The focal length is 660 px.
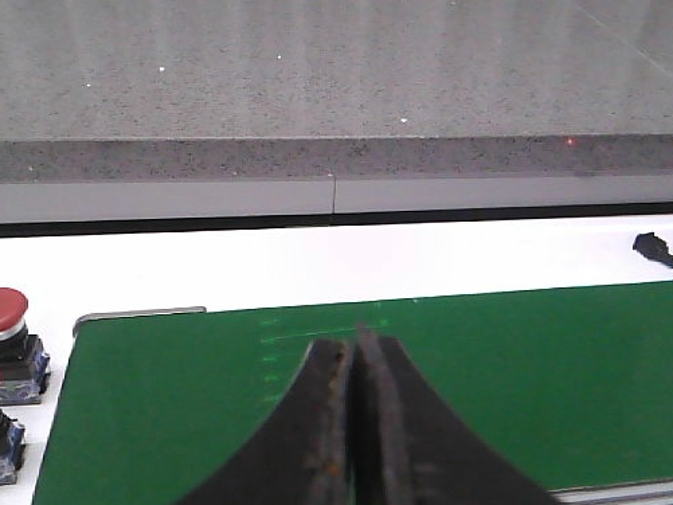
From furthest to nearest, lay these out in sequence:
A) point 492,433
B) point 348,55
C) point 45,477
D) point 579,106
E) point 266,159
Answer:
1. point 348,55
2. point 579,106
3. point 266,159
4. point 492,433
5. point 45,477

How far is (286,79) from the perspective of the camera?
0.66 metres

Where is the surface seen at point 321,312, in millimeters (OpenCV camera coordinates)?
(-9, 38, 425)

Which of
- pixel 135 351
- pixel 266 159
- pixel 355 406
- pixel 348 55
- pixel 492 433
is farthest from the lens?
pixel 348 55

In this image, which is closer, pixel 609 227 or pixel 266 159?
pixel 266 159

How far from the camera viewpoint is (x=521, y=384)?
0.38 meters

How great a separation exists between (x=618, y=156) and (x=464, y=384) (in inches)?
13.11

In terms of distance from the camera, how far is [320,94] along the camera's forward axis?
63.2cm

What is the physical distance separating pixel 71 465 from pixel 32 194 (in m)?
0.32

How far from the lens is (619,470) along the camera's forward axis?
33.6 centimetres

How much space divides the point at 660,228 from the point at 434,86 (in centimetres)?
26.0

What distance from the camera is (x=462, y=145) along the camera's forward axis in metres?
0.58

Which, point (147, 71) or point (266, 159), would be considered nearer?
point (266, 159)

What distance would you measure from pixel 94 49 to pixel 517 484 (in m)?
0.73

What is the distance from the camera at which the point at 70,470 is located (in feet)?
1.07

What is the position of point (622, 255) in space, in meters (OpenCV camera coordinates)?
(0.261, 0.003, 0.599)

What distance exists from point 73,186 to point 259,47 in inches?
10.51

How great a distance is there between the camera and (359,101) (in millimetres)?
621

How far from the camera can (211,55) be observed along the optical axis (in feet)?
2.30

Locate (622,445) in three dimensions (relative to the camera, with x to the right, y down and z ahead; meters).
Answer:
(0.150, 0.101, 0.348)

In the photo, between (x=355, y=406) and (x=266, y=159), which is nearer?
(x=355, y=406)

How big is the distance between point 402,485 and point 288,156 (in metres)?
0.51

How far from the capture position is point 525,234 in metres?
0.62
